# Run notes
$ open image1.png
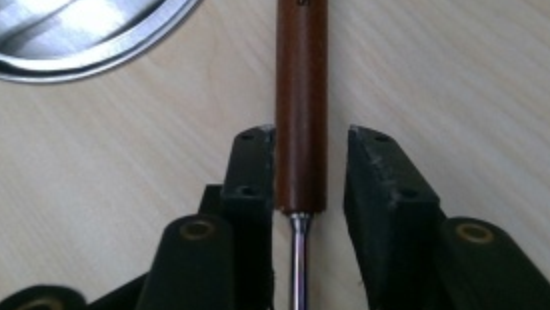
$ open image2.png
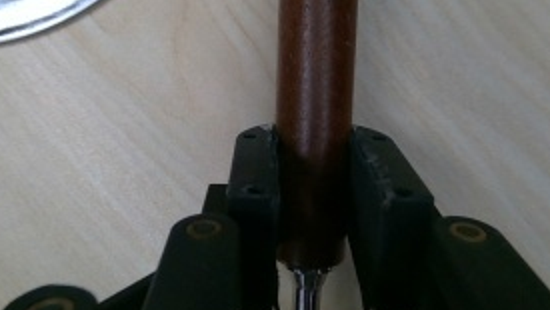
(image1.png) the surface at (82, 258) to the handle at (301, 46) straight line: 10.8 cm.
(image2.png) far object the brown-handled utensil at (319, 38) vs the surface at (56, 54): The surface at (56, 54).
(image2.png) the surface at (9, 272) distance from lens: 12.7 cm.
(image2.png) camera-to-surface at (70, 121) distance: 12.3 cm.
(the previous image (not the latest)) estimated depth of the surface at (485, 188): 14.8 cm.
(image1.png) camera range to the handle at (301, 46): 13.5 cm.
